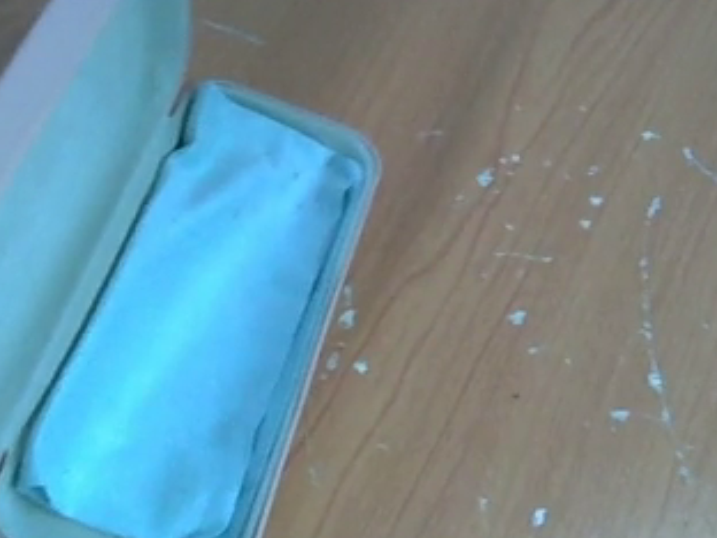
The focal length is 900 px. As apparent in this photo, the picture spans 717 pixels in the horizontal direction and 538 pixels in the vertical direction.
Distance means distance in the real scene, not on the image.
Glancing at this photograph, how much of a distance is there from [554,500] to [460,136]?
0.449 ft

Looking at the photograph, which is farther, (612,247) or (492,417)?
(612,247)

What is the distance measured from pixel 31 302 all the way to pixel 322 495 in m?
0.10

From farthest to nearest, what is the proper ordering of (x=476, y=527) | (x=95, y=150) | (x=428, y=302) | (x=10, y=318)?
1. (x=428, y=302)
2. (x=476, y=527)
3. (x=95, y=150)
4. (x=10, y=318)

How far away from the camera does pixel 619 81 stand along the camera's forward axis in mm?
374

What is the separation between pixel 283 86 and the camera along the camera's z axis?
0.33 m

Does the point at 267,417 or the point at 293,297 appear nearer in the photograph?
the point at 267,417

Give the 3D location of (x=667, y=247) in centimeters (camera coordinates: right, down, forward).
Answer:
(11.5, -0.8, 33.8)

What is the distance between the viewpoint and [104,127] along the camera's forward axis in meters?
0.24

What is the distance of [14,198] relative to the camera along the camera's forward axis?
191 mm

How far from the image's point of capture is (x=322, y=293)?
27.4 centimetres

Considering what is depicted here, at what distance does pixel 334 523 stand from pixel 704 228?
19.0 cm

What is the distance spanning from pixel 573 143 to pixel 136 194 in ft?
0.56

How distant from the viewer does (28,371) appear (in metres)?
0.23

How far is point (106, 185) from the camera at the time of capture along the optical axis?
25.3 centimetres

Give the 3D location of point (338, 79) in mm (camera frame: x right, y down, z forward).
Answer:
(-7, -69, 334)

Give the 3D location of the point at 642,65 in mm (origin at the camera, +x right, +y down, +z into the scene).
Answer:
(118, -84, 383)

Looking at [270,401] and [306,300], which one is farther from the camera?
[306,300]

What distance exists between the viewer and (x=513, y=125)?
0.35m

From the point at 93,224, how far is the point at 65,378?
0.04 meters

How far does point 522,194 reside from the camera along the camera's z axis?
33.1 cm

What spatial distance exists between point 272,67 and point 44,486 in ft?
0.57

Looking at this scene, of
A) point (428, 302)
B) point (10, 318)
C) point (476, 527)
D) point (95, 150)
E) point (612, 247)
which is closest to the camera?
point (10, 318)
